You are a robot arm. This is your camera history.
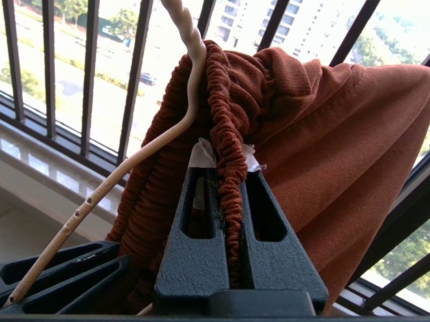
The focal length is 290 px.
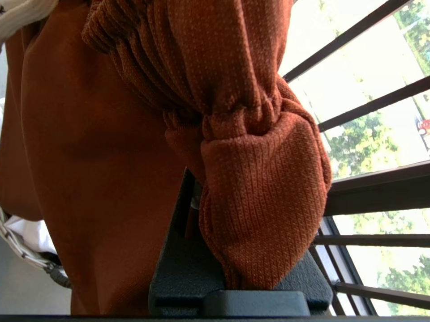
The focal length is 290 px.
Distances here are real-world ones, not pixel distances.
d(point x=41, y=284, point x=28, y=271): 2 in.
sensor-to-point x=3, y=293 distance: 26 in.
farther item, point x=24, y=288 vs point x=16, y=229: Point x=24, y=288.
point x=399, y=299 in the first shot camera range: 30 in.
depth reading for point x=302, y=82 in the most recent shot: 27 in.
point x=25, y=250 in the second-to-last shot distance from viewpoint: 37 in.
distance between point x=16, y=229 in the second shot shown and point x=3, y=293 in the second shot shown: 13 in.
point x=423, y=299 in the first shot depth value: 30 in.
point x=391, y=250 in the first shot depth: 30 in.
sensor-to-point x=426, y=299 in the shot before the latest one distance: 30 in.
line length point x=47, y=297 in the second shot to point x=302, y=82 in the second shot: 33 in.
